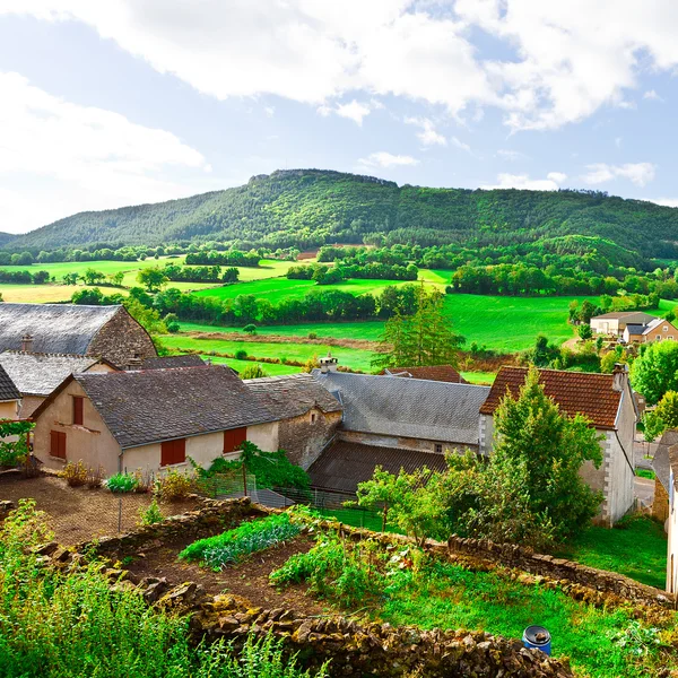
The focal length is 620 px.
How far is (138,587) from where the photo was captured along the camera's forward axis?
9414 mm

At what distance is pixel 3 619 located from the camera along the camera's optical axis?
7.22 metres

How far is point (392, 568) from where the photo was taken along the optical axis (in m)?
13.6

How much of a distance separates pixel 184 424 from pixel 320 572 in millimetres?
16756

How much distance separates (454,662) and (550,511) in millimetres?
16429

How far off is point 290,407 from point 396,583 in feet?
75.1

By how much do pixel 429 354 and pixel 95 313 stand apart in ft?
119

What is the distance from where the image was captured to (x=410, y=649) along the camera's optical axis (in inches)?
337

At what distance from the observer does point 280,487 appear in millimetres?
30656

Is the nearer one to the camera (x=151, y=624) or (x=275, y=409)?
(x=151, y=624)

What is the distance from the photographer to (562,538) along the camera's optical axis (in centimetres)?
2314

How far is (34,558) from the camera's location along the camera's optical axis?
30.9ft

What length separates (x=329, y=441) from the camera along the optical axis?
38.5m

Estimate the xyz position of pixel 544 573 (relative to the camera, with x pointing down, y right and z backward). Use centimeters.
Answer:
(539, 472, -1427)

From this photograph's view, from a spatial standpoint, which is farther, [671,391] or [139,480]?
[671,391]

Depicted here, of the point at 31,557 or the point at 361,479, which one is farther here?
the point at 361,479

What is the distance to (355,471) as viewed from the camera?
3469 cm

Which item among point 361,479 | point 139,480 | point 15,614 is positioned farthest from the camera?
point 361,479

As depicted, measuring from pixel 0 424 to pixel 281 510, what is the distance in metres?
12.1

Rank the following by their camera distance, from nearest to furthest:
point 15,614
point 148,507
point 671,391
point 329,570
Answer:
point 15,614 → point 329,570 → point 148,507 → point 671,391

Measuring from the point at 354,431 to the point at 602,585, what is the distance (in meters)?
25.2

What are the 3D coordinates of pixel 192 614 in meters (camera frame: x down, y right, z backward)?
(3.86, -2.05, -8.70)

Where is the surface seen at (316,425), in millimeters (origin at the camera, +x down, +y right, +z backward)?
(5188, -1322, -37219)
